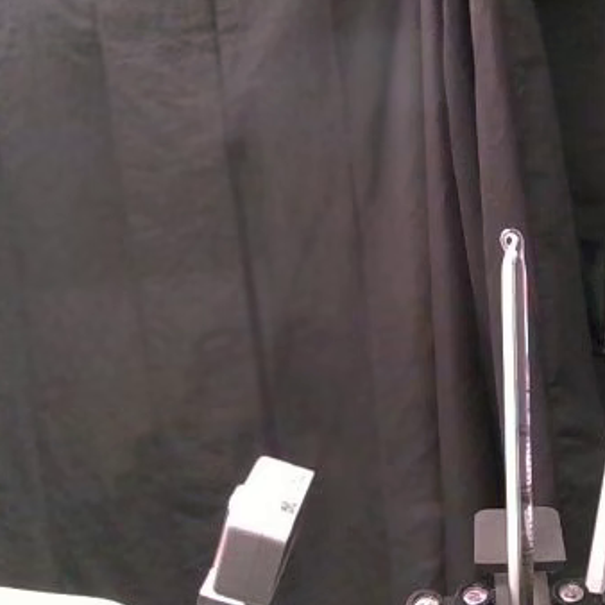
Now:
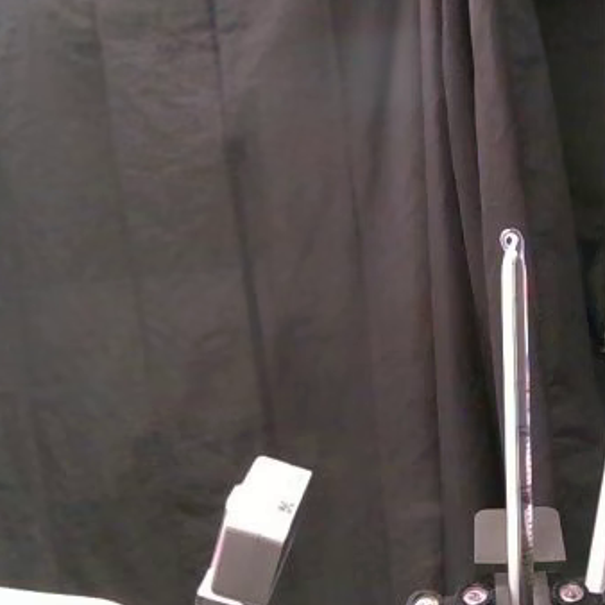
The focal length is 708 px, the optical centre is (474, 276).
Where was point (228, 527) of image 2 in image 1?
[230, 526]
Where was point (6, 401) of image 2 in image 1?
[6, 402]
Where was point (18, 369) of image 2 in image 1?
[19, 370]
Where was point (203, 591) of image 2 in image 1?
[205, 591]
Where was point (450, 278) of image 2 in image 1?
[450, 279]
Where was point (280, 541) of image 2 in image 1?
[282, 541]
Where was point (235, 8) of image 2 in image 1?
[236, 9]
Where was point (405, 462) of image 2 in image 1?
[405, 463]
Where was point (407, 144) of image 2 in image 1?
[407, 145]
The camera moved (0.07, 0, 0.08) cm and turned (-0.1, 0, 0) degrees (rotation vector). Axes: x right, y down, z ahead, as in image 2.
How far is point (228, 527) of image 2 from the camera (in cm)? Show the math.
In image 1: (230, 526)
Lens distortion: small
With the camera's turn undone = (230, 526) rotated by (0.1, 0, 0) degrees = (230, 525)
Shift in x = 230 - 228 = 2 px, too small to triangulate
Estimated depth ≈ 25.2 cm
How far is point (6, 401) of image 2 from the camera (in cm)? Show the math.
In image 1: (6, 402)
Lens distortion: small
With the camera's turn undone = (6, 402) rotated by (0.1, 0, 0) degrees = (6, 401)
Shift in x = 6 - 6 = 0 px, too small to triangulate
Estimated depth ≈ 113.9 cm
